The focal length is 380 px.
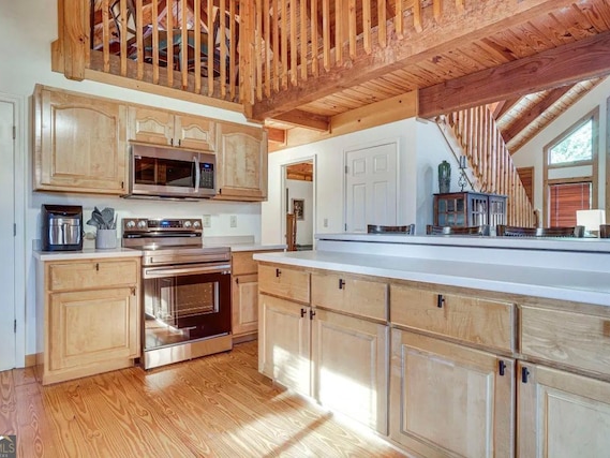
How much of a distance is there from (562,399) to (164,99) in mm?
3462

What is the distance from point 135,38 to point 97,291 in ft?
7.77

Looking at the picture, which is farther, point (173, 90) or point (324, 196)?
point (324, 196)

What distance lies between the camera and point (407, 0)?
3.38 metres

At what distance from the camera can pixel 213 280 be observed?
310 cm

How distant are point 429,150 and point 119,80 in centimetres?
339

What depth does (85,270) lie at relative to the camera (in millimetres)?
2535

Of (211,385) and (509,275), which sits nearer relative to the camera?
(509,275)

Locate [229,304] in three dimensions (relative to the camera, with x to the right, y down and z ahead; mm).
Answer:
(-644, 641, 3220)

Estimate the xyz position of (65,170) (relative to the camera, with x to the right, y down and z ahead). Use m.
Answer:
(-1.77, -0.44, 2.73)

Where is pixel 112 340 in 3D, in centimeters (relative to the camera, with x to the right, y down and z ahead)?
(-138, 80, 266)

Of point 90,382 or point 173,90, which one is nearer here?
point 90,382

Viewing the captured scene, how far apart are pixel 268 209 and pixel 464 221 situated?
3.37 m

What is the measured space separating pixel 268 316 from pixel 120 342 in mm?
1156

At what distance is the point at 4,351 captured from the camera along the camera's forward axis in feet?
8.99

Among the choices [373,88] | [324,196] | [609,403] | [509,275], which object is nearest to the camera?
[609,403]

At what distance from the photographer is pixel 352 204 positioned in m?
5.11

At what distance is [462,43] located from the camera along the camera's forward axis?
2395 millimetres

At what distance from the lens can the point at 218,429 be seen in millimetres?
1995

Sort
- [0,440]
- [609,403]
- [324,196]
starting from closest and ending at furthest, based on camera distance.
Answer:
[609,403], [0,440], [324,196]

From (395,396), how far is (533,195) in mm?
8596

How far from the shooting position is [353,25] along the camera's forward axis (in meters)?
2.84

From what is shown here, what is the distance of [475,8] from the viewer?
2213mm
